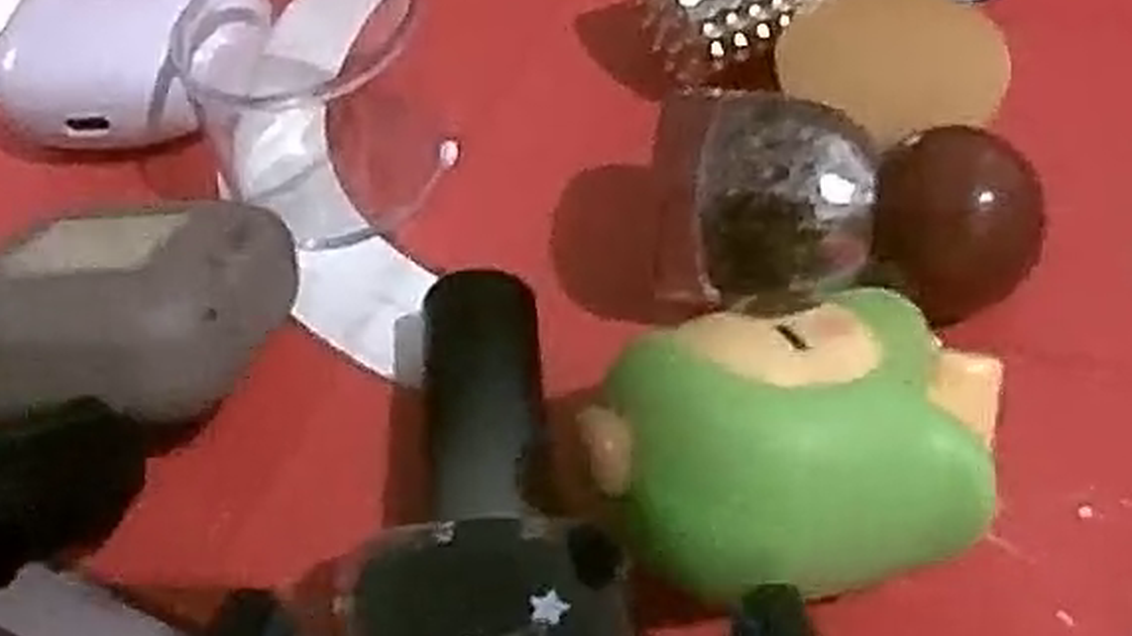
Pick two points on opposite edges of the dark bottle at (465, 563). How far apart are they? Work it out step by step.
Real size ≈ 3.0 cm
Edge pixels: (360, 557), (623, 572)
Size in the image = √((623 - 360)² + (572 - 557)²) = 263 px
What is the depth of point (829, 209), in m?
0.156
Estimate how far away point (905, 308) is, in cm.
13.4
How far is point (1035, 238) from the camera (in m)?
0.154
